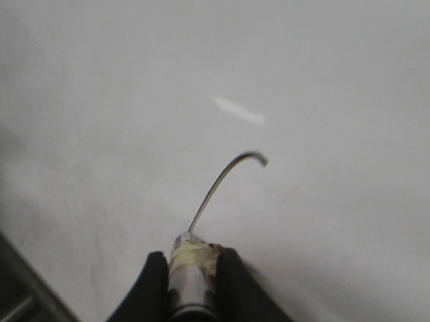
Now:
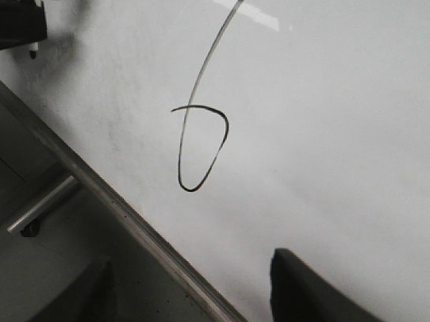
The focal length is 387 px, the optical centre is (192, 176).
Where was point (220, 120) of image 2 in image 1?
hidden
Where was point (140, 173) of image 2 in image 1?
out of view
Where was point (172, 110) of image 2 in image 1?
hidden
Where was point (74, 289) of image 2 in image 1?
on the gripper
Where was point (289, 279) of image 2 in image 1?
on the gripper
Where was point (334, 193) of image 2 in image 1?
out of view
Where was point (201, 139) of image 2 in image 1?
hidden
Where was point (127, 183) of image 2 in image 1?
out of view
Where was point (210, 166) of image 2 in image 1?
out of view
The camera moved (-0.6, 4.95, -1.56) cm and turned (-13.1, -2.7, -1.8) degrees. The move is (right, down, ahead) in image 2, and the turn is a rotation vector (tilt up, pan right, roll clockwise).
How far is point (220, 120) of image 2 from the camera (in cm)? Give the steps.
Match in image 1: hidden, so can't triangulate
Depth ≈ 24.0 cm
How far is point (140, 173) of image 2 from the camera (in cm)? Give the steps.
Match in image 1: out of view, so can't triangulate
Depth ≈ 30.2 cm
